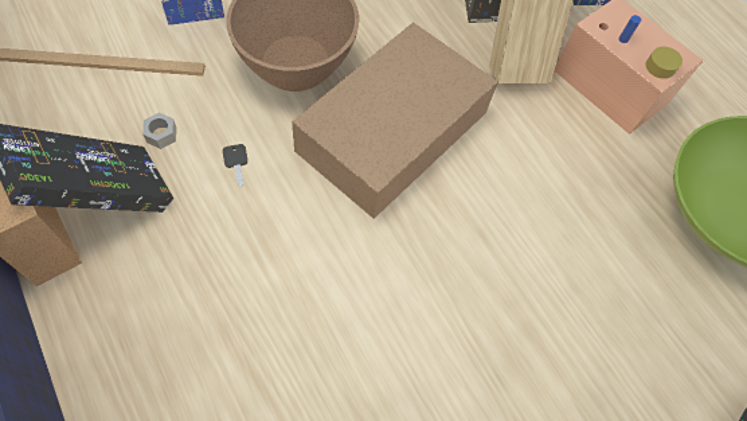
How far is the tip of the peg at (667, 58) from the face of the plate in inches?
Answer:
0.5
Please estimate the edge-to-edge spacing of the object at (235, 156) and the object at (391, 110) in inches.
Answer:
2.0
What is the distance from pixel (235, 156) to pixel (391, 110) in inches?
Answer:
6.8
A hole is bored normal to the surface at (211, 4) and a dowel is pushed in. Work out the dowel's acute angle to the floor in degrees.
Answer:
0
